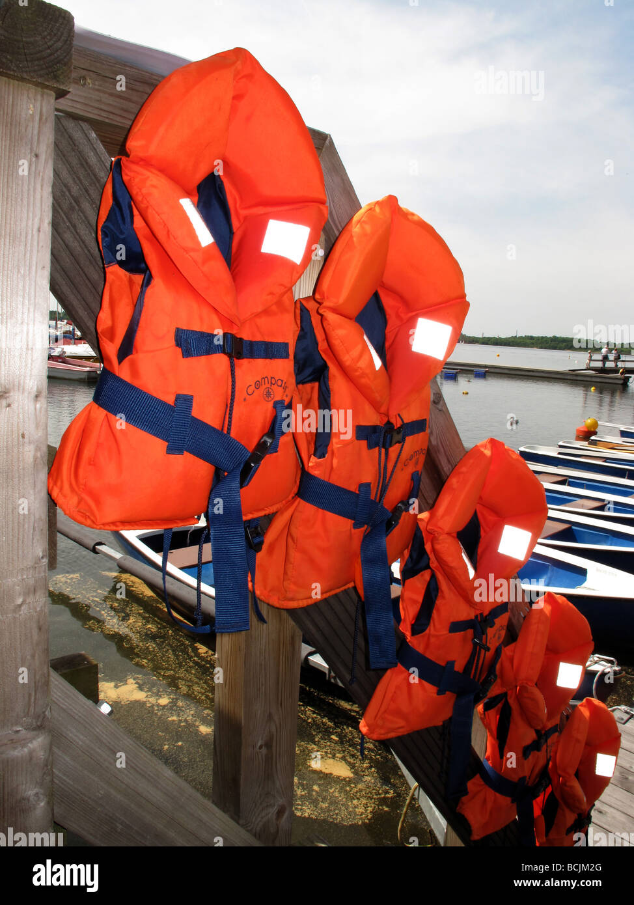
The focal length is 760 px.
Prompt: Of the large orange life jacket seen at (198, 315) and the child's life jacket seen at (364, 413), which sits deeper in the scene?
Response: the child's life jacket

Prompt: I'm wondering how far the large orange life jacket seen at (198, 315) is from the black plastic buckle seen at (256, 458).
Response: 0.160 meters

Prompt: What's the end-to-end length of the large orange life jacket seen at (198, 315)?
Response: 0.561 meters

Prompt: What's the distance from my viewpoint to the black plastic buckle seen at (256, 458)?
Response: 0.805 meters

